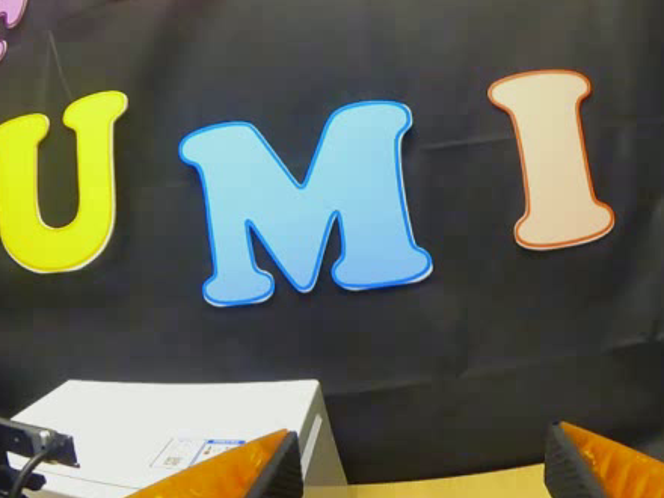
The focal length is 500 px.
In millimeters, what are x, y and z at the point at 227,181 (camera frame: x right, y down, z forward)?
(-154, -108, 686)

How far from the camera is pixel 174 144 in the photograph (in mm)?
688

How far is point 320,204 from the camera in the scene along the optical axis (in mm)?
675

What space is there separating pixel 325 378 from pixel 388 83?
1.605 feet

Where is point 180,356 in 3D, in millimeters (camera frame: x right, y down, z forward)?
(-240, 188, 710)

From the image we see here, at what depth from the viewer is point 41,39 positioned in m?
0.69

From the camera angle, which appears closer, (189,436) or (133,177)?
(189,436)

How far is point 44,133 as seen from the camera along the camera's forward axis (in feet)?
2.31

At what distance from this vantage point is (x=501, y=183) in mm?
642

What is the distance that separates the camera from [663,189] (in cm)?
60.2

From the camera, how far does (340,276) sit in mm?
677

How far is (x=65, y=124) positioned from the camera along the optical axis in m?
0.70

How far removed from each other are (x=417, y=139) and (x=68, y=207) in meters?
0.57

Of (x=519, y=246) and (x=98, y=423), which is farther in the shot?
(x=519, y=246)

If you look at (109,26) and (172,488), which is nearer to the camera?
(172,488)

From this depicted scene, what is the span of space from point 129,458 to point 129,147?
1.665ft

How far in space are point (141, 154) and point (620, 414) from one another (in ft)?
2.85

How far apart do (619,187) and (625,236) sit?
83 mm

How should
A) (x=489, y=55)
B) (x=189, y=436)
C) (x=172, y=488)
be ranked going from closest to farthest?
1. (x=172, y=488)
2. (x=189, y=436)
3. (x=489, y=55)

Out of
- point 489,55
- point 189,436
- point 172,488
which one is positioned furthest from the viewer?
point 489,55

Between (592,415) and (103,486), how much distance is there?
2.185 ft

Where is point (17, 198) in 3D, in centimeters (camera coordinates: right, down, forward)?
(-56.2, -9.1, 71.5)

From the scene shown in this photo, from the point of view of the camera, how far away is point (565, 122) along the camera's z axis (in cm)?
62.4
